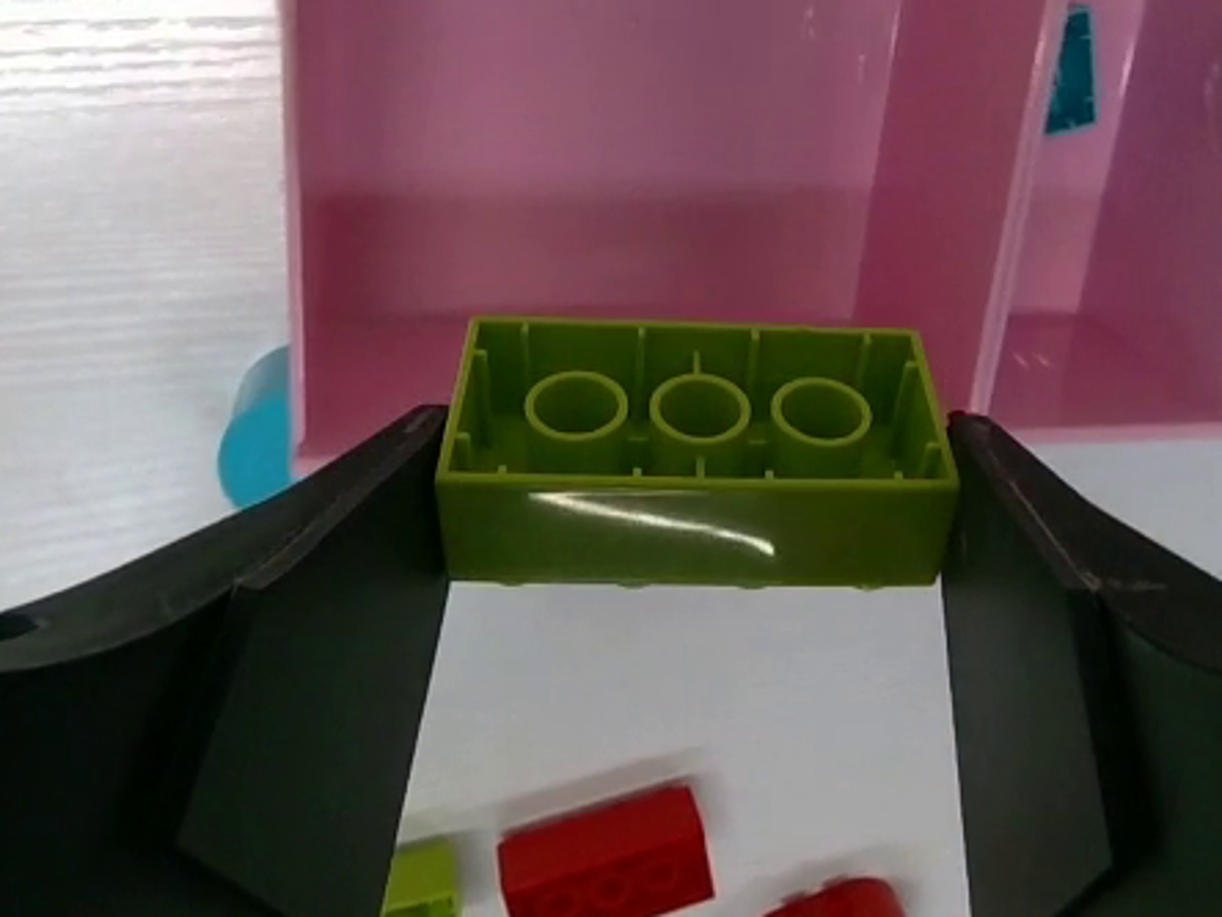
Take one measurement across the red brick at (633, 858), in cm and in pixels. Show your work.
Real span ≈ 6.4 cm
Edge pixels: (505, 900), (707, 835)
Apparent span = √((707 - 505)² + (900 - 835)²) = 212 px
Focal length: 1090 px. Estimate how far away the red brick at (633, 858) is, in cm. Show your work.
Distance from the camera = focal length × real span / apparent span = 1090 × 6.4 / 212 = 32.9 cm
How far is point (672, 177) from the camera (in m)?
0.28
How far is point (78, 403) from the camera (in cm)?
26.4
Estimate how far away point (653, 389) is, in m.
0.15
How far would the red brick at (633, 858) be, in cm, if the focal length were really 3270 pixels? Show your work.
Distance from the camera = focal length × real span / apparent span = 3270 × 6.4 / 212 = 98.7 cm
